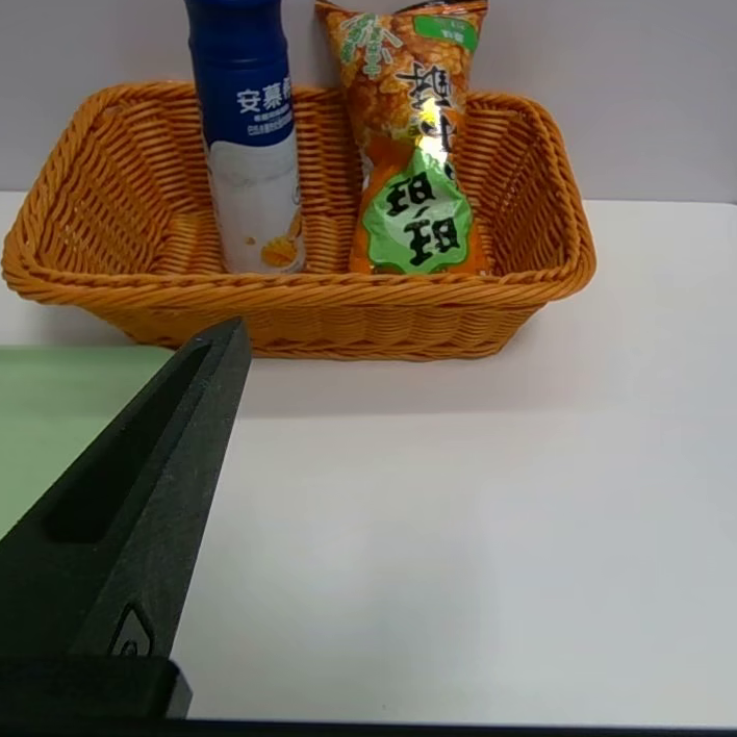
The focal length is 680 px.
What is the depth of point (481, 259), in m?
0.400
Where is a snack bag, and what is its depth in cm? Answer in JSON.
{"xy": [401, 51], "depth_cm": 37.6}
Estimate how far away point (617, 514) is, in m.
0.351
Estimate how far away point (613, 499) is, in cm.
35.8
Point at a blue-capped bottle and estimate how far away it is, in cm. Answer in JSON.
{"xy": [238, 43], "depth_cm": 30.7}
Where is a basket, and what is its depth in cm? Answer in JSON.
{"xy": [113, 254], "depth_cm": 40.2}
